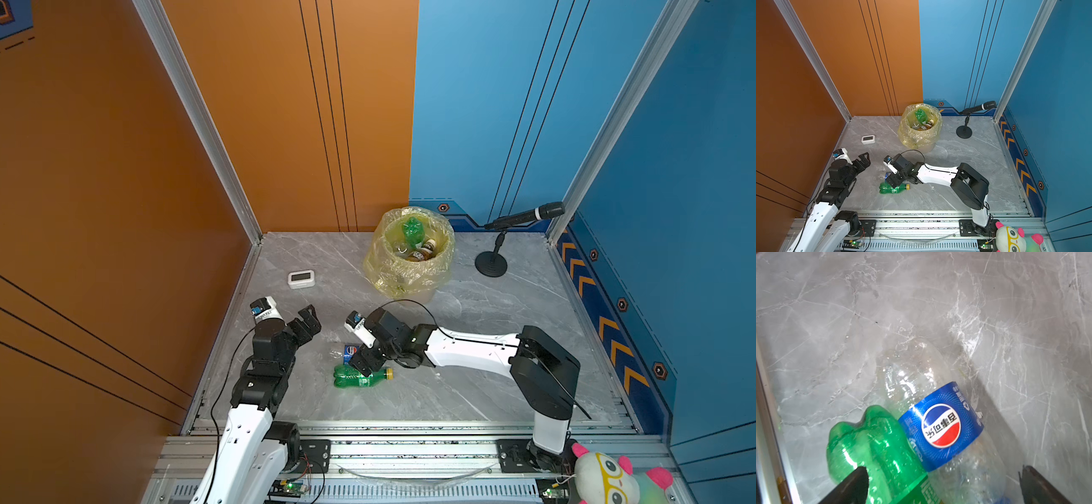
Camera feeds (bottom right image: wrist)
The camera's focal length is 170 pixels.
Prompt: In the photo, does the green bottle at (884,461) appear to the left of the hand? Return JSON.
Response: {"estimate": true}

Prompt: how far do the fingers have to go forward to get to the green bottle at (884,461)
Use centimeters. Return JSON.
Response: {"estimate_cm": 2.1}

